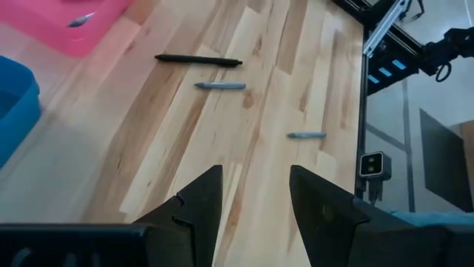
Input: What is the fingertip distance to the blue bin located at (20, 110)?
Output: 23.6 centimetres
